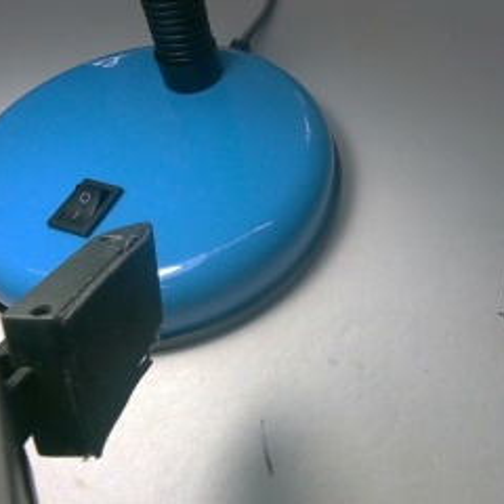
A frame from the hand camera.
What does the black switch measure across? Use millimetres. Reply in plain English. -> 20 mm wide.
what depth is the black switch at
Use millimetres. Reply in plain English. -> I'd estimate 143 mm.
